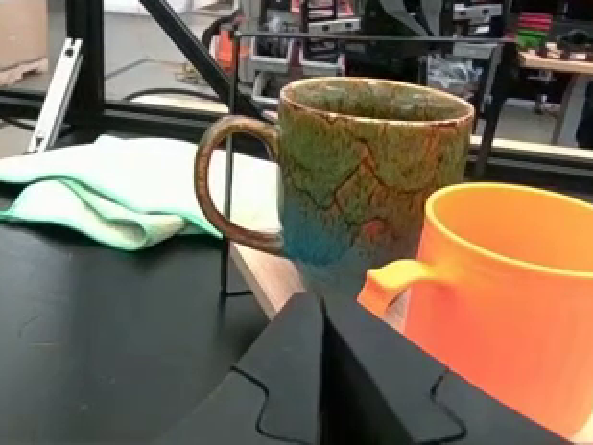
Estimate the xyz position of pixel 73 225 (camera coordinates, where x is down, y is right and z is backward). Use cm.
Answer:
(0.2, -17.9, -48.5)

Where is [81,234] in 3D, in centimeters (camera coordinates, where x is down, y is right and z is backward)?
(1.0, -17.7, -49.6)

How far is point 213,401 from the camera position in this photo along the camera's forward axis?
0.066m

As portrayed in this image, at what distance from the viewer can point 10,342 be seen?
36.2cm

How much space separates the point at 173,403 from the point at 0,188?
325mm

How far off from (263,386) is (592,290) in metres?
0.187

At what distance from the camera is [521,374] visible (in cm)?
24.0

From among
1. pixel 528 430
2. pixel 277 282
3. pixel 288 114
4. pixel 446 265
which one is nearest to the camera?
pixel 528 430

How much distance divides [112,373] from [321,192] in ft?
0.524

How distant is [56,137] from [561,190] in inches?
22.73

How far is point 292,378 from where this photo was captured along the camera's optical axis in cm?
7.2

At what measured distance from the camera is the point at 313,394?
6.8 centimetres

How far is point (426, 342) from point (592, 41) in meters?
2.840

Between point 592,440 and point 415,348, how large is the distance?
242mm

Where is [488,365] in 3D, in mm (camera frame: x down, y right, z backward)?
(54, 72, -241)

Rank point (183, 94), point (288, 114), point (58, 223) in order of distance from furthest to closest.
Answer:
point (183, 94), point (58, 223), point (288, 114)

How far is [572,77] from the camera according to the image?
2.618 meters

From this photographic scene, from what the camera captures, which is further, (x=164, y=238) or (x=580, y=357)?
(x=164, y=238)

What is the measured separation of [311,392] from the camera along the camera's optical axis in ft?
0.226

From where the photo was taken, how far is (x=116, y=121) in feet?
2.511

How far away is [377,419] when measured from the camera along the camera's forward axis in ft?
0.232

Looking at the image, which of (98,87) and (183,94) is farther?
(183,94)

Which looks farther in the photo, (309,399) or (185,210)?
(185,210)
